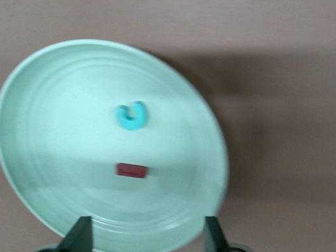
* **depth at the green plate near (53, 136):** 22.0 centimeters
* **depth of pixel (230, 93):** 18.7 centimeters
* **pixel (152, 82) to the green plate near (53, 136) dist:** 10.7 centimeters
* **pixel (218, 114) observed depth:** 19.4 centimeters
* **pixel (152, 82) z-depth:** 18.2 centimeters
* **farther from lens, pixel (0, 147) or pixel (219, 243):** Pixel (0, 147)
* **distance pixel (115, 162) to pixel (230, 93):** 11.5 centimeters
